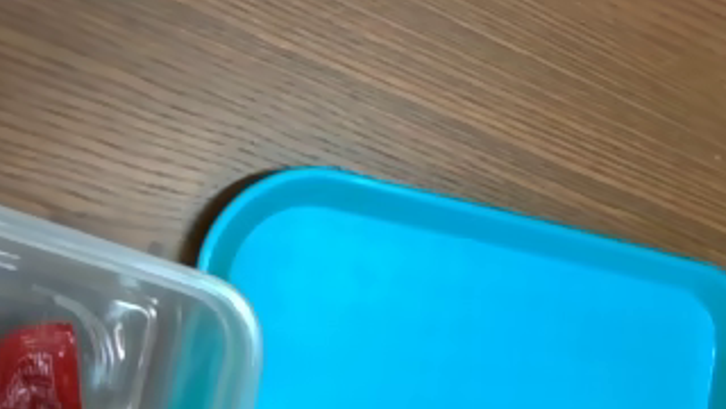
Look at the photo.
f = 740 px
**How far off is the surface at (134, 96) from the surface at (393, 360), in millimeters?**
Around 149mm

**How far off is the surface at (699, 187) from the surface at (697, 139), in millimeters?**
Around 26mm

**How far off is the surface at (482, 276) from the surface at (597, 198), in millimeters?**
Around 79mm

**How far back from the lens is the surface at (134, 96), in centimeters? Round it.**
Around 29cm

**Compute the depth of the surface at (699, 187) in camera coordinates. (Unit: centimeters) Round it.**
Around 39cm

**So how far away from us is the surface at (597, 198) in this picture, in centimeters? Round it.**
Around 37cm

